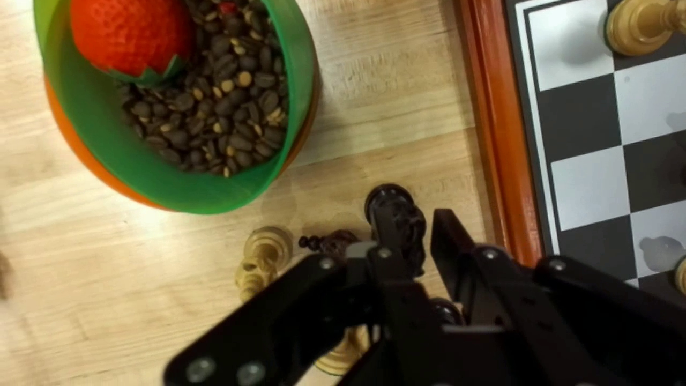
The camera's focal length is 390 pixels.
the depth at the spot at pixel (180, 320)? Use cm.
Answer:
26.2 centimeters
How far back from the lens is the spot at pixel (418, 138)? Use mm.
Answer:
236 millimeters
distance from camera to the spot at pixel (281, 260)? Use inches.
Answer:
9.4 inches
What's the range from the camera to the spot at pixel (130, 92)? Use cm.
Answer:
18.9 centimeters
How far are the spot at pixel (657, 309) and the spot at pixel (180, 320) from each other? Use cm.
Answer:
25.4 centimeters
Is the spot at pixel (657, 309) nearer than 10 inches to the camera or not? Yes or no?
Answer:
yes
